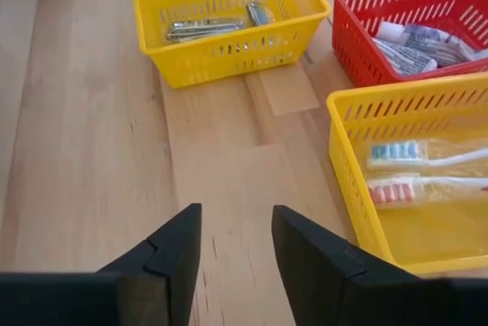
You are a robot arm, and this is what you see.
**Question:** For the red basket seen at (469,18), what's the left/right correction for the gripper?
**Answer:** right: 22.9 centimetres

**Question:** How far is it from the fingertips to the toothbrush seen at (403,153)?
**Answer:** about 15.3 centimetres

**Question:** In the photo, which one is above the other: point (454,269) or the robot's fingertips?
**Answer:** the robot's fingertips

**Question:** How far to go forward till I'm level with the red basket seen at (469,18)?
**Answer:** about 21.0 centimetres

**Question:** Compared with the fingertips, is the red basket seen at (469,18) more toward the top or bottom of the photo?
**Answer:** top

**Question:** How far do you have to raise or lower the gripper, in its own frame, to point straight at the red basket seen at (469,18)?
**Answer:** up: 8.7 centimetres

